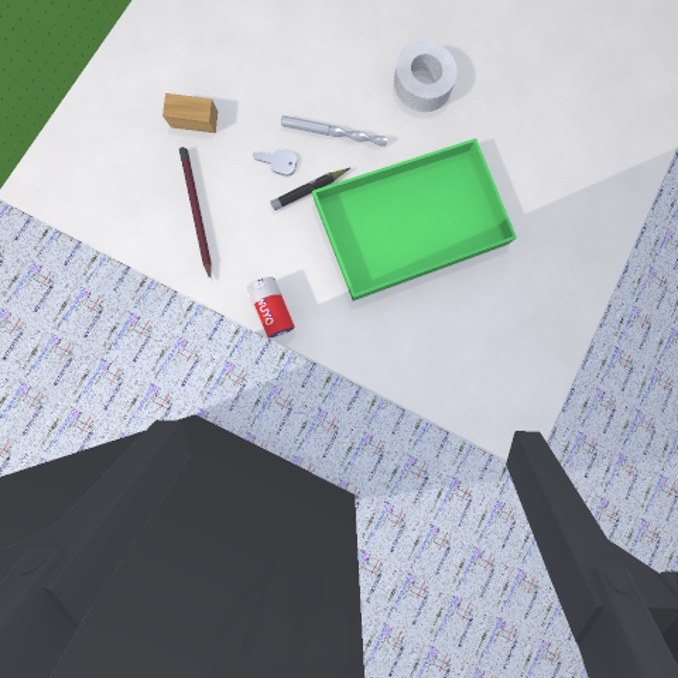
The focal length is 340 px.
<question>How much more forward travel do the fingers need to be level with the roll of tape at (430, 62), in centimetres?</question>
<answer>35.9 centimetres.</answer>
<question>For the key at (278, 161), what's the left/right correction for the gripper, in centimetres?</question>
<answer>9.3 centimetres left.</answer>
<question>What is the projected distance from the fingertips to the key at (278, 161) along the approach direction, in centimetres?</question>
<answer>29.2 centimetres.</answer>
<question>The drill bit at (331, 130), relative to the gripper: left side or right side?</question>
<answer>Left.</answer>
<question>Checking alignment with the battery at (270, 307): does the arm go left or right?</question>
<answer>Left.</answer>
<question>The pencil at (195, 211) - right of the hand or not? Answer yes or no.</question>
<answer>No.</answer>
